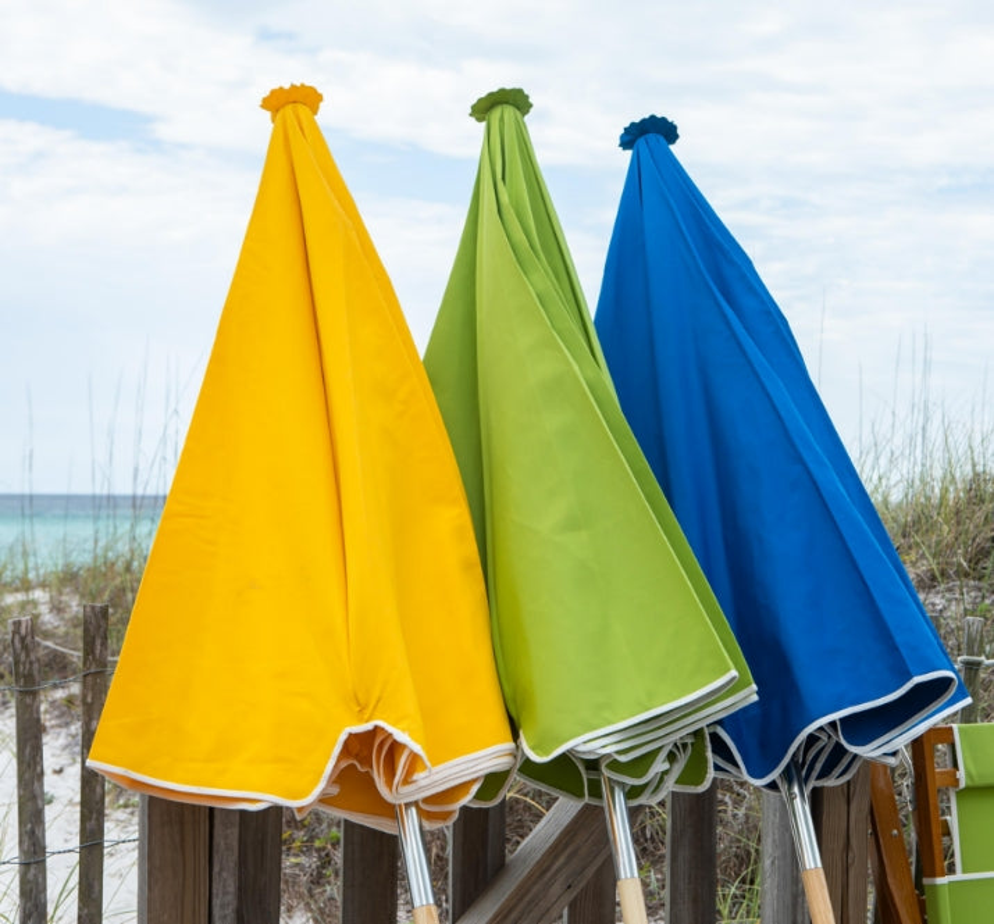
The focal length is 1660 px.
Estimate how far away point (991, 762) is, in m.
2.984
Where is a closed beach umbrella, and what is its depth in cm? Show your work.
Position in the image: (312, 548)
Edge pixels: (306, 86), (312, 803)
Span in the image = √((312 − 306)² + (803 − 86)²) = 717 px
Actual span ≈ 97.7 cm
Distance from the camera = focal length × actual span ÷ span in the image = 1660 × 97.7 ÷ 717 = 226.2 cm
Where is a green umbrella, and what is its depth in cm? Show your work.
Position in the image: (570, 507)
Edge pixels: (476, 107), (648, 796)
Span in the image = √((648 − 476)² + (796 − 107)²) = 710 px
Actual span ≈ 98.9 cm
Distance from the camera = focal length × actual span ÷ span in the image = 1660 × 98.9 ÷ 710 = 231.2 cm
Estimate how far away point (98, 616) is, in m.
3.344
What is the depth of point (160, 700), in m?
2.240
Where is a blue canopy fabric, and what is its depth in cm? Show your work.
Position in the image: (762, 489)
Edge pixels: (623, 139), (868, 756)
Span in the image = √((868 − 623)² + (756 − 139)²) = 664 px
Actual span ≈ 100.3 cm
Distance from the camera = focal length × actual span ÷ span in the image = 1660 × 100.3 ÷ 664 = 250.8 cm
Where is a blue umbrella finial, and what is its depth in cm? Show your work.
Position in the image: (648, 129)
Edge pixels: (619, 139), (676, 127)
Span in the image = √((676 − 619)² + (139 − 127)²) = 58 px
Actual span ≈ 9.4 cm
Distance from the camera = focal length × actual span ÷ span in the image = 1660 × 9.4 ÷ 58 = 269.0 cm
